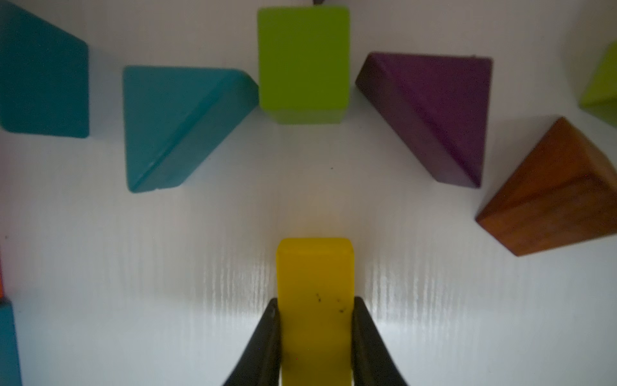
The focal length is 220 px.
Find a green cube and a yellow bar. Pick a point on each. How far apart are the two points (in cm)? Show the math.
Green cube: pixel (303, 60), depth ≈ 7.4 cm
Yellow bar: pixel (313, 268), depth ≈ 8.3 cm
Difference across the image ≈ 6.9 cm
Depth difference = 8.3 − 7.4 = 0.9 cm
Straight-line distance = √(difference across the image² + depth difference²) = √(6.9² + 0.9²) = 7.0 cm
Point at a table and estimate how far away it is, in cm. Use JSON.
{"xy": [134, 268], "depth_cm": 10.9}
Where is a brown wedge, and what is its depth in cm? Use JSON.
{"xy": [553, 196], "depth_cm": 8.2}
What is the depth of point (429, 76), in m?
0.08
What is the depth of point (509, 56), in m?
0.10
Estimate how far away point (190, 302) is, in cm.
11.2
